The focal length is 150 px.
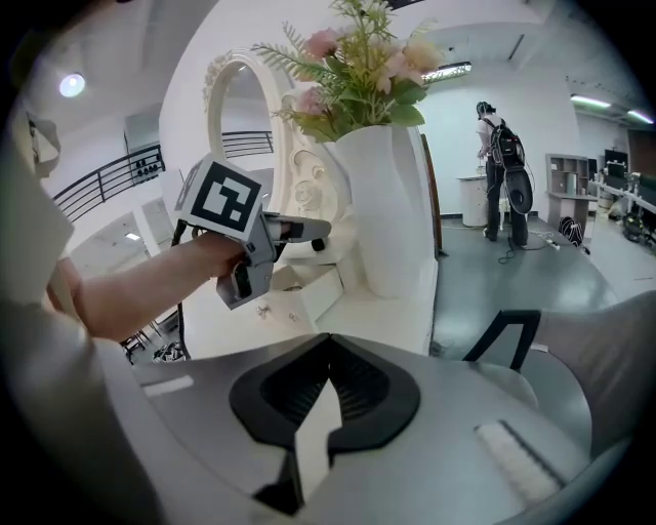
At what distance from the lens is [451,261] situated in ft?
4.719

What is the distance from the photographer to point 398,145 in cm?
21.1

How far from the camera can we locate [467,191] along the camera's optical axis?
1.789m

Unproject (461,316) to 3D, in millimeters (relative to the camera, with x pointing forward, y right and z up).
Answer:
(891, 958, -418)

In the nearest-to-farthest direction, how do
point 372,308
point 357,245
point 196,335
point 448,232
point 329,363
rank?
point 329,363
point 372,308
point 357,245
point 196,335
point 448,232

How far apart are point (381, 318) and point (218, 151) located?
2.876 ft

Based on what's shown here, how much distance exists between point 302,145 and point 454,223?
9.675 ft

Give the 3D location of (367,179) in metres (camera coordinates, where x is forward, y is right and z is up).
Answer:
(0.178, 0.046, 0.099)

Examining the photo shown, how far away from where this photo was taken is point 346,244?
24.7 centimetres

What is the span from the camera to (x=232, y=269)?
0.164 meters

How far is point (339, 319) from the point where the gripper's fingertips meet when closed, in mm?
128

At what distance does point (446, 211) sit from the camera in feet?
7.814

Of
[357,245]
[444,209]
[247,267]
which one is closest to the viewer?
[247,267]

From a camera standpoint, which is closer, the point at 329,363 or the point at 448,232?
the point at 329,363

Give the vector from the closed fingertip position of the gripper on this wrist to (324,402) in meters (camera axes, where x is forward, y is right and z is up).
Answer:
(0.016, 0.001, -0.091)

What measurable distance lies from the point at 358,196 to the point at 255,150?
5257 mm

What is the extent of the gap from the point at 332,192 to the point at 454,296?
4.423ft

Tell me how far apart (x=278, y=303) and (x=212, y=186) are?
6.50 inches

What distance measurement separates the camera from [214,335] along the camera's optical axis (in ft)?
0.906

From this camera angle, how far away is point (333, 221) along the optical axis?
337 mm

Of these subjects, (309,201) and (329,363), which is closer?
(329,363)

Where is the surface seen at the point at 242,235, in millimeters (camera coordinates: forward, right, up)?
(134, -83, 23)

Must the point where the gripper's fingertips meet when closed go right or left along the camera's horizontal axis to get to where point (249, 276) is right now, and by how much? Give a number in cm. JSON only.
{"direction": "left", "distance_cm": 9.0}

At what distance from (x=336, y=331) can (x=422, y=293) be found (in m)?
0.143

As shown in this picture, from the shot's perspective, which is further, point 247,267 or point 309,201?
point 309,201

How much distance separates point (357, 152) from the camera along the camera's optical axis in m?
0.164

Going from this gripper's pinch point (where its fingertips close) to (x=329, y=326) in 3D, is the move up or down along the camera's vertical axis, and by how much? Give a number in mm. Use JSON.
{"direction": "down", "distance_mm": 47}
